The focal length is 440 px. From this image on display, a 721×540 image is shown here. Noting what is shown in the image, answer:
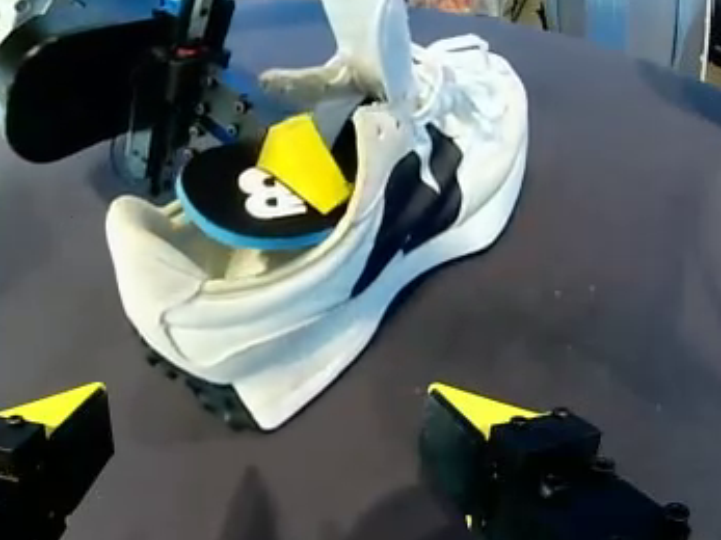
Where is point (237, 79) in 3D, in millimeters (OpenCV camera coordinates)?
(-51, -82, 171)

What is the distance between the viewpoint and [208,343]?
168 mm

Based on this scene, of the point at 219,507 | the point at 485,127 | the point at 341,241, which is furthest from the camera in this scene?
the point at 485,127

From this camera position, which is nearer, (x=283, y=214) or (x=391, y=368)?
(x=283, y=214)

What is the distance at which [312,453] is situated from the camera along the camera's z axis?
0.199m

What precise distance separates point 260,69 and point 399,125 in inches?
13.92

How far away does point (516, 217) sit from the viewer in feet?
0.848

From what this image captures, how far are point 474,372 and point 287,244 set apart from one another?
11.3 cm

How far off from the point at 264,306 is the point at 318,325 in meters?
0.036

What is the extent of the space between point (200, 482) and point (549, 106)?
0.350 metres

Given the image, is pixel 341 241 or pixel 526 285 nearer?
pixel 341 241

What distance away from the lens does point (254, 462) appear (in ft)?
0.658

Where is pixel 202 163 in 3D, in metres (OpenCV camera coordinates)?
(-0.064, -0.044, 0.168)

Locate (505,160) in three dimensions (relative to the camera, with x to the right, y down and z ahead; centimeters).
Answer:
(8.4, -5.9, 23.5)

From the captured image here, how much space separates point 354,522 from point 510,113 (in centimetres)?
23.1

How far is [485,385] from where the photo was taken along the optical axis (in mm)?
203

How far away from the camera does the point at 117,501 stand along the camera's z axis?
19.2cm

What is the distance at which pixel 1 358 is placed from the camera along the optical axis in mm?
270

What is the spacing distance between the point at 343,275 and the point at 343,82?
0.097 m

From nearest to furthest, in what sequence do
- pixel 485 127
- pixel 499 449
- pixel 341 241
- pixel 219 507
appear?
1. pixel 499 449
2. pixel 341 241
3. pixel 219 507
4. pixel 485 127

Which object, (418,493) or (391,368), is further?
(391,368)

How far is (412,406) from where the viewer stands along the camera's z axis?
20.5 cm

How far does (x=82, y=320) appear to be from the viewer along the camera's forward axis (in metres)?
0.280
